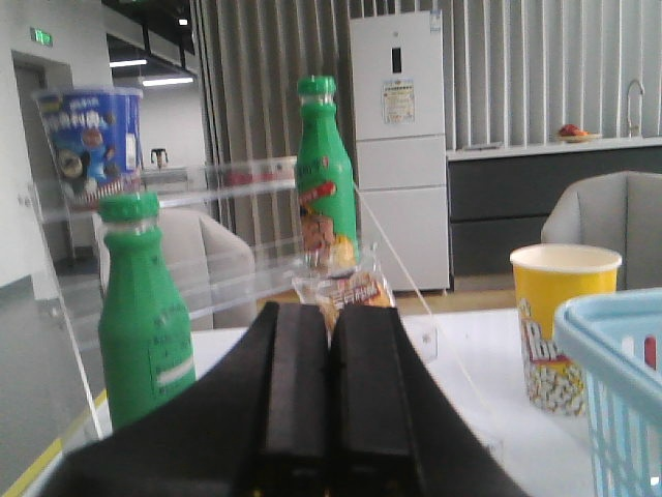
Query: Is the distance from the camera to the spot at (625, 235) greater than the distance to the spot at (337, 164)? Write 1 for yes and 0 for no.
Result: 1
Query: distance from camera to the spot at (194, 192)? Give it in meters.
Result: 0.56 m
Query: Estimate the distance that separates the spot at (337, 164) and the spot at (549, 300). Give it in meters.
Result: 0.28 m
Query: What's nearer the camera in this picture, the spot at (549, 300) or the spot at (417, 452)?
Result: the spot at (417, 452)
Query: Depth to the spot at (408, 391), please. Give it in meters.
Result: 0.08 m
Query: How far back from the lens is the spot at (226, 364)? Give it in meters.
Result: 0.09 m
